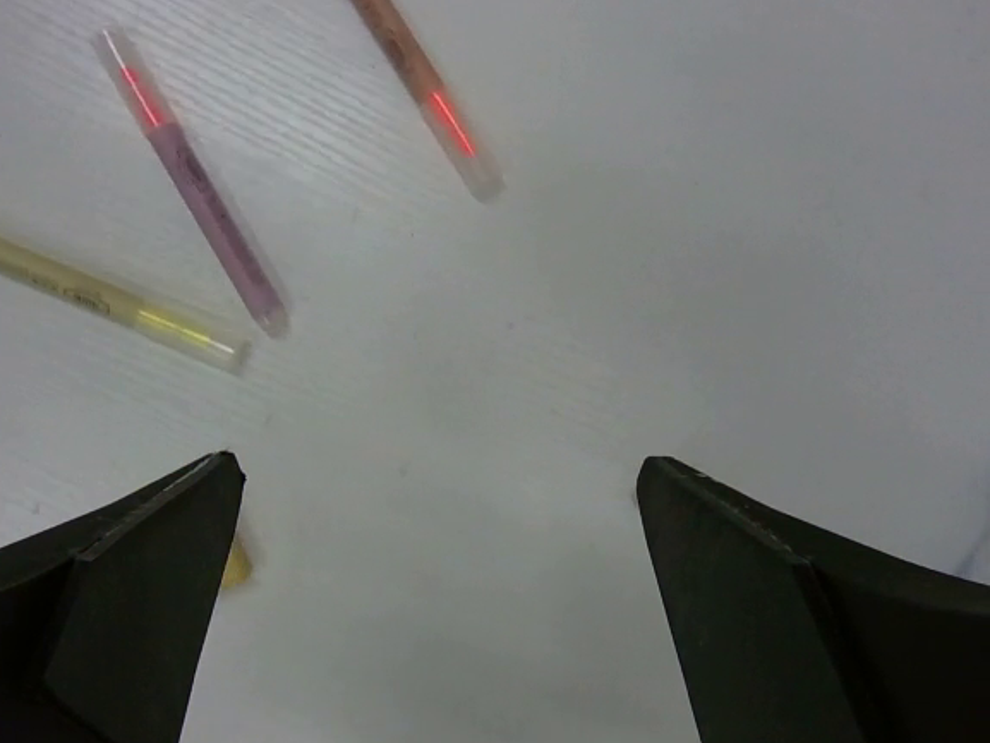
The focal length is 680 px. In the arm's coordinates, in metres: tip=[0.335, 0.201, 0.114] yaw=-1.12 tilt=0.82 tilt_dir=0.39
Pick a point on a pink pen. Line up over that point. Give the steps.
Pink pen: pixel (119, 55)
Spot straight below the gripper: (419, 419)
Error right in the image ≈ -0.109 m
Error up in the image ≈ 0.134 m
Image right, in the arm's axes = (cos(yaw), sin(yaw)) = (cos(-1.12), sin(-1.12)) = (0.436, -0.900)
Image up, in the arm's axes = (-sin(yaw), cos(yaw)) = (0.900, 0.436)
Move = error right * image right + error up * image up = -0.109 * (0.436, -0.900) + 0.134 * (0.900, 0.436) = (0.073, 0.157) m
New position = tip + move = (0.335, 0.201) + (0.073, 0.157) = (0.408, 0.358) m
Length of the move = sqrt(0.073^2 + 0.157^2) = 0.173 m
Lined up to begin with (within 0.02 m)? 0.173 >= 0.02, so no
